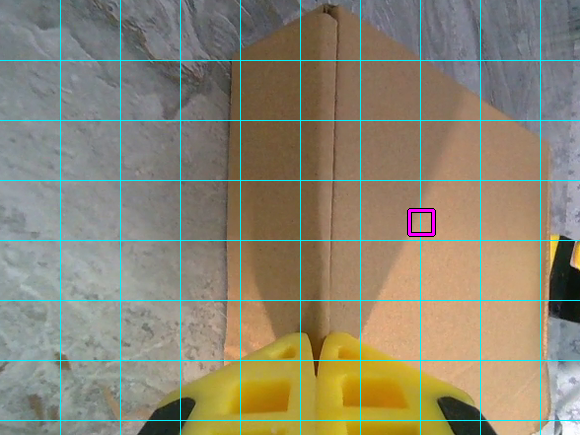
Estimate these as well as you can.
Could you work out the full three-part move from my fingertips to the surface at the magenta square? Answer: 33 millimeters to the right, then 17 millimeters up, then 38 millimeters forward.
